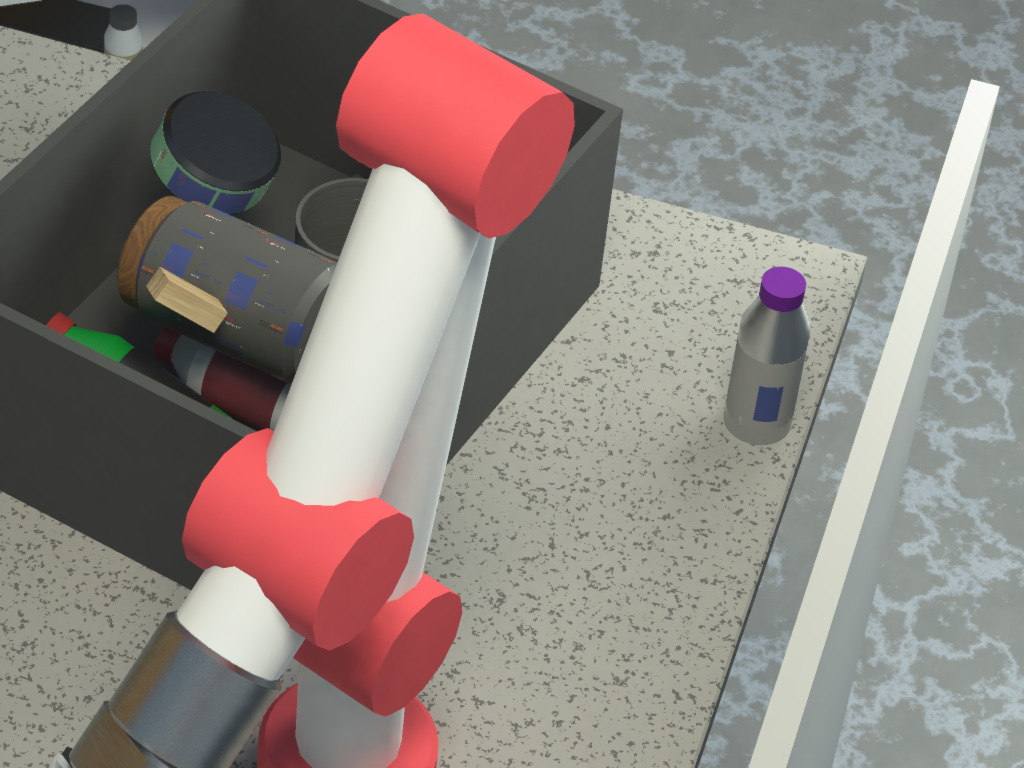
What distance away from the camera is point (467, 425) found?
218.7cm

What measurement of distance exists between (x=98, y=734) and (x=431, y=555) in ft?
1.421

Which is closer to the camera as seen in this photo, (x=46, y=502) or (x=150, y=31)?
(x=46, y=502)

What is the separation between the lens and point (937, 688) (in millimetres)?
3116

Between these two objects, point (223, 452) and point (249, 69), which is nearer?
point (223, 452)

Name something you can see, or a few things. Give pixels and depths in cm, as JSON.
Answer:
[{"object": "block", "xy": [186, 299], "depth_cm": 206.2}, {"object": "bottle", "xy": [768, 360], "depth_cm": 216.0}]

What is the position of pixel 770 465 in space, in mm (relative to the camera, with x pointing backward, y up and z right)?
(-2207, -56, 178)

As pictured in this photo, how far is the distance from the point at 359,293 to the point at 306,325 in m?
0.423

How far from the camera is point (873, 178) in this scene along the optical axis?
362.0 centimetres

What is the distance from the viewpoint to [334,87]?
2320 millimetres

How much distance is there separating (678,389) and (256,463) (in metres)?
0.601

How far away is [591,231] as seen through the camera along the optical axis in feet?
7.369

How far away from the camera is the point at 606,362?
2.263 m

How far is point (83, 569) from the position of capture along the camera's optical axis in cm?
209.6

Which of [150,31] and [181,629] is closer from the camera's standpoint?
[181,629]

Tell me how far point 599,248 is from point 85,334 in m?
0.379

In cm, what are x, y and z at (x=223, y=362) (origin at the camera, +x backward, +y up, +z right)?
(-215.7, 1.4, -19.4)

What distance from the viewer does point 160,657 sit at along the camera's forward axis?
1.706 meters
